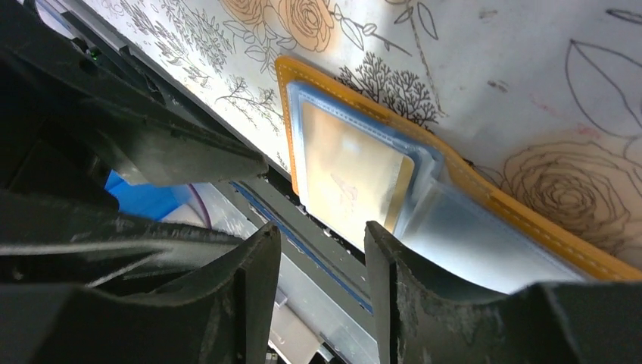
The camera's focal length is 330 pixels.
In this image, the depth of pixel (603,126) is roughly 8 cm.
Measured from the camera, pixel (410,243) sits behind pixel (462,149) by 3 cm.
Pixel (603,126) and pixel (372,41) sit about 7 cm from each other.
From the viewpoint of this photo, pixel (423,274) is 9 cm away.
